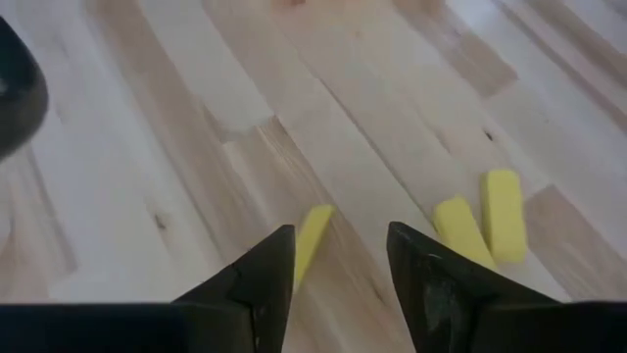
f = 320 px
Q1. To set a cup at the far left of the pair in the image, next to which object should it go, the pale yellow rectangular eraser-like block near column 318, row 216 or the yellow eraser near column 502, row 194?
A. the yellow eraser
B. the pale yellow rectangular eraser-like block
A1. B

Q2. If x-coordinates increased from the right edge toward the left edge, would the pale yellow rectangular eraser-like block near column 318, row 216 have a higher x-coordinate than the yellow eraser?
A. no
B. yes
A2. B

